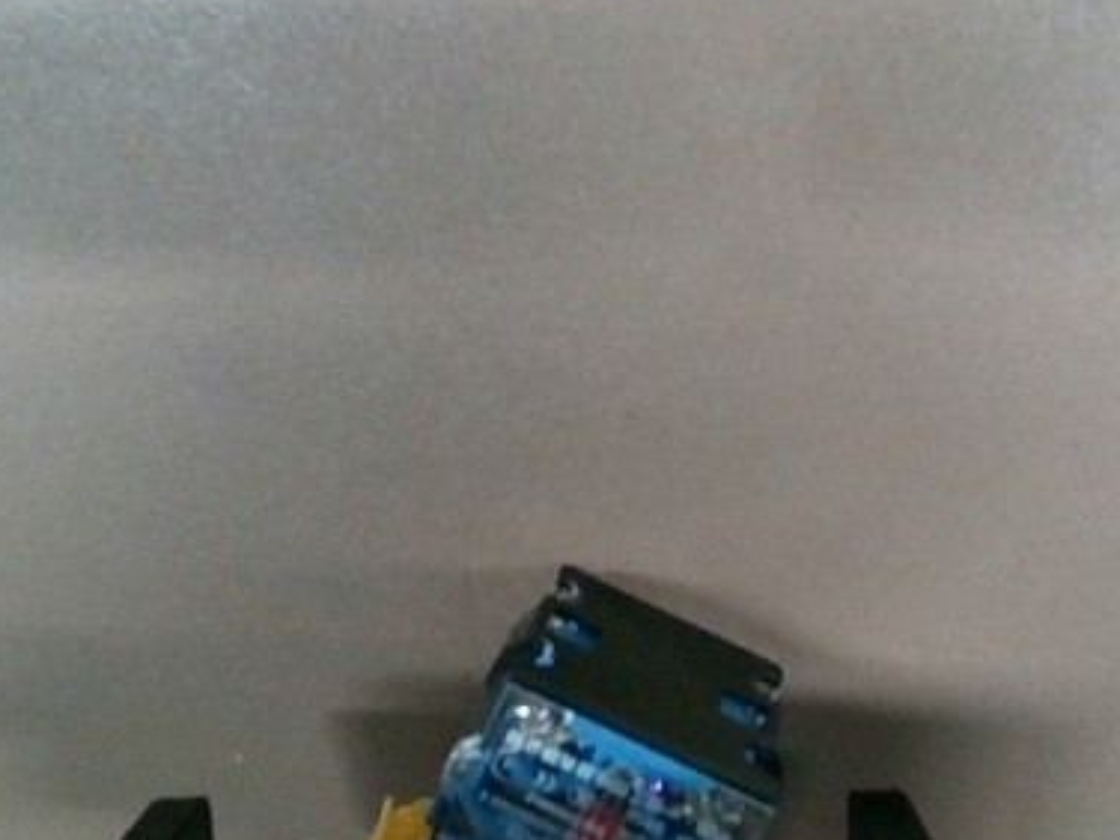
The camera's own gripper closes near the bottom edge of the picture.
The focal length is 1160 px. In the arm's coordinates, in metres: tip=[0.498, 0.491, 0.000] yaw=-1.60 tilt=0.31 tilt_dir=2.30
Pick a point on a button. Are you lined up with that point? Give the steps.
Button: pixel (588, 826)
Spot straight below the gripper: (532, 820)
Error right in the picture ≈ 0.015 m
Error up in the picture ≈ 0.023 m
Picture right, in the arm's axes = (cos(yaw), sin(yaw)) = (cos(-1.60), sin(-1.60)) = (-0.029, -1.000)
Picture up, in the arm's axes = (-sin(yaw), cos(yaw)) = (1.000, -0.029)
Move = error right × picture right + error up × picture up = 0.015 × (-0.029, -1.000) + 0.023 × (1.000, -0.029) = (0.023, -0.016) m
Goal = tip + move = (0.498, 0.491) + (0.023, -0.016) = (0.521, 0.475) m
Length of the move = √(0.023² + (-0.016)²) = 0.028 m
Lined up (within 0.02 m)? 0.028 ≥ 0.02, so no
